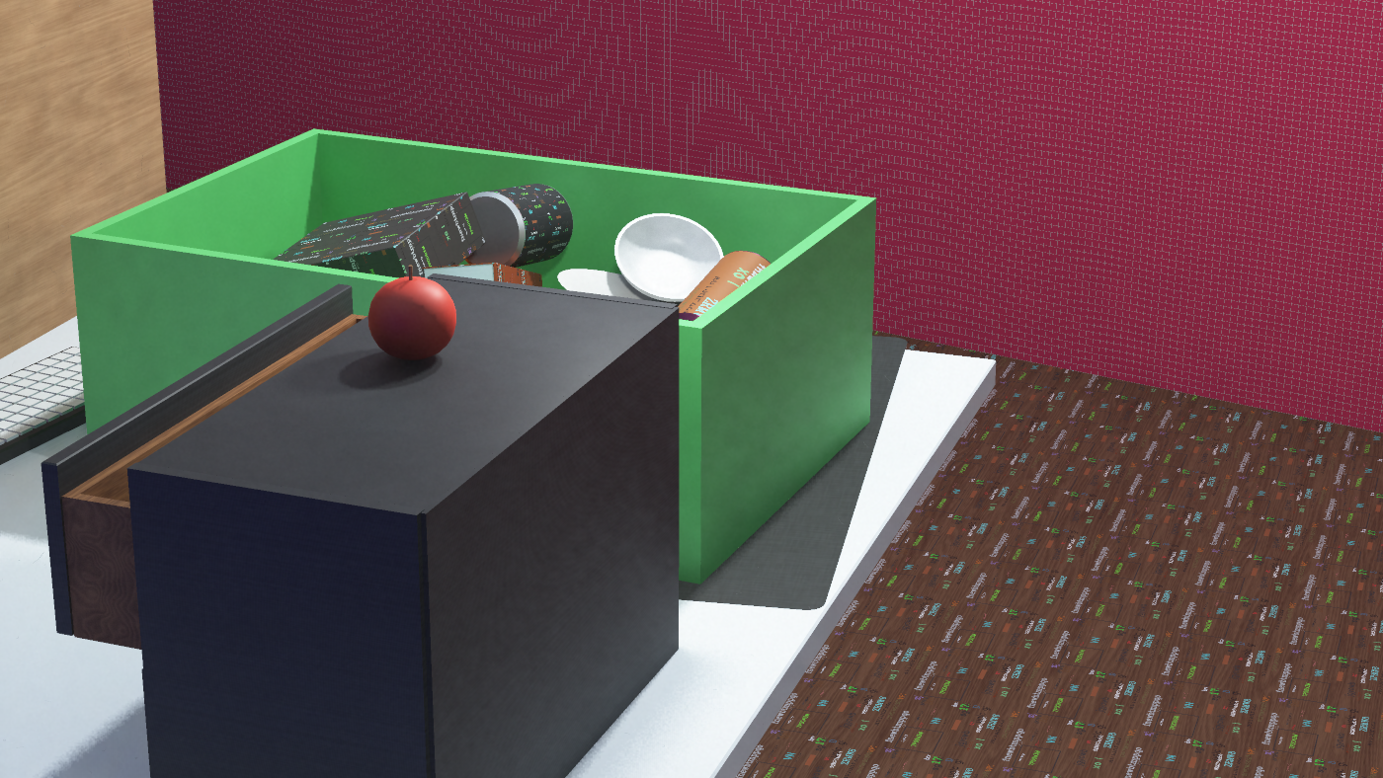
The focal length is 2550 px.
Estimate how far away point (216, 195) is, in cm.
240.1
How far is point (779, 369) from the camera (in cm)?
217.3
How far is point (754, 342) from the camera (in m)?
2.107
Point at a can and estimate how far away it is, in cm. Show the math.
Location: (522, 225)
Edge pixels: (519, 186), (519, 266)
Span in the image = 266 − 186 = 80 px
Physical span ≈ 7.7 cm
Distance = focal length × physical span / span in the image = 2550 × 7.7 / 80 = 245.4 cm
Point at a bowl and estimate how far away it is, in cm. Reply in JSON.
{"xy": [666, 255], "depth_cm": 235.5}
